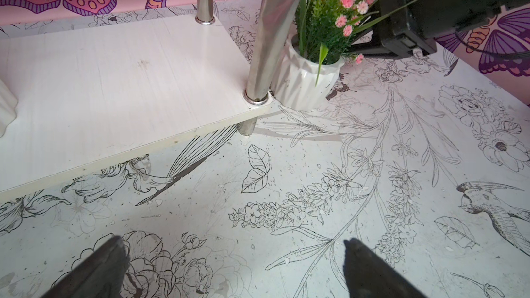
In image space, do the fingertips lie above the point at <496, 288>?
Yes.
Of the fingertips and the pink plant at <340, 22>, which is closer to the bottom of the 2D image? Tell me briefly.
The fingertips are closer to the bottom edge than the pink plant at <340, 22>.
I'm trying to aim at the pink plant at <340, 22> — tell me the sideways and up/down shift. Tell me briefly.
About 105 mm to the right and 75 mm up.
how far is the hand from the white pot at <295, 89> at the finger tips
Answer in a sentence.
The white pot at <295, 89> is 253 mm away.
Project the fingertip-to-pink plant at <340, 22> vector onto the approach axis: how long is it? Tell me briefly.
The pink plant at <340, 22>: 177 mm.
